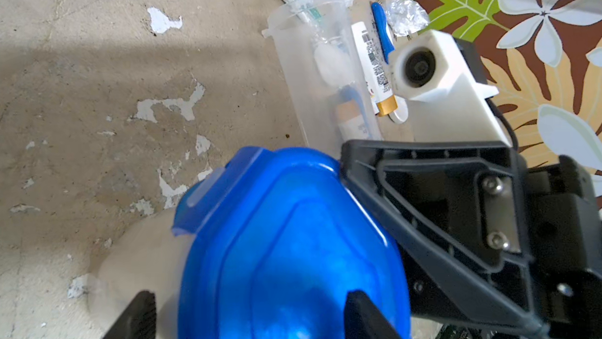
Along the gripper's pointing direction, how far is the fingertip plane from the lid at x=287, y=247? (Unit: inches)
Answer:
Approx. 0.4 inches.
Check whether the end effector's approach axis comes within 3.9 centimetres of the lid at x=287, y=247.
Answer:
yes
